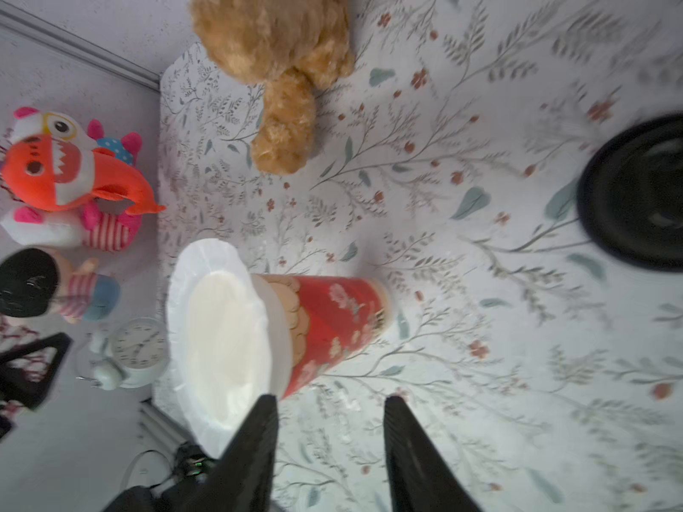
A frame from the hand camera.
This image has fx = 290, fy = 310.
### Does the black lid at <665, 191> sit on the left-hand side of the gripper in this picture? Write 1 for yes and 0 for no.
0

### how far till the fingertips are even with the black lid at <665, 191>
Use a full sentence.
Measured along the approach axis, the fingertips are short of the black lid at <665, 191> by 4.2 in.

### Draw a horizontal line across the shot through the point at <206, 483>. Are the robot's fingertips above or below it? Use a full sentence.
In the shot, the robot's fingertips are above the point at <206, 483>.

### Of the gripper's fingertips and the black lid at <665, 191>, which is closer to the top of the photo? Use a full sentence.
The black lid at <665, 191> is closer to the top edge than the gripper's fingertips.

